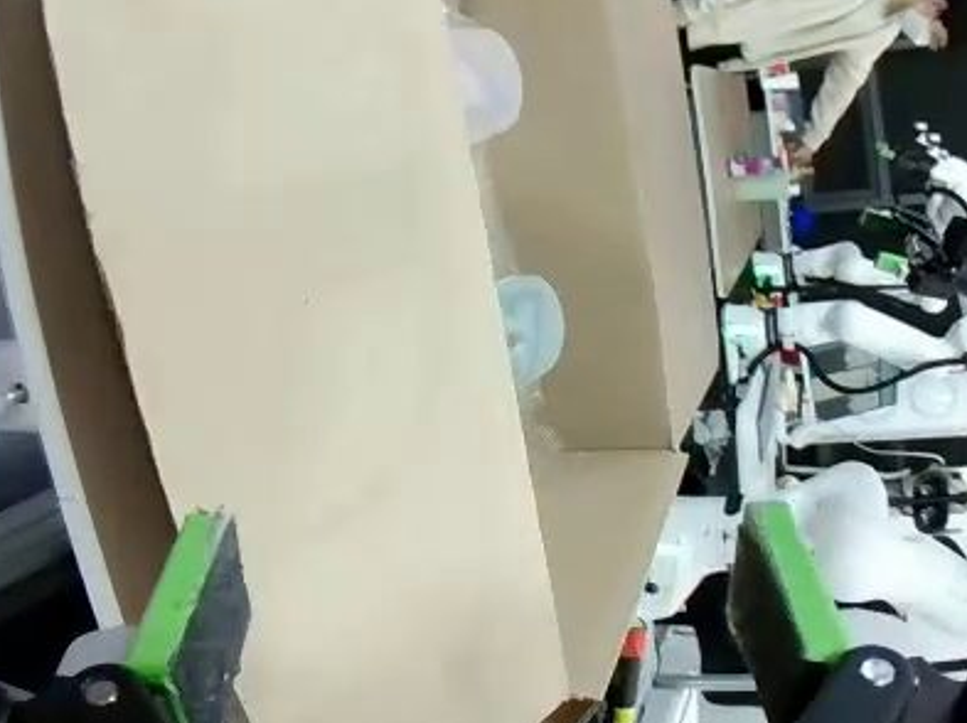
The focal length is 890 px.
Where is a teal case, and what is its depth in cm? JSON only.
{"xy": [532, 333], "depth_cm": 48.9}
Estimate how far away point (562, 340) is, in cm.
57.1
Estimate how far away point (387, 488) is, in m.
0.262
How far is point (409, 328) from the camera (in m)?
0.271
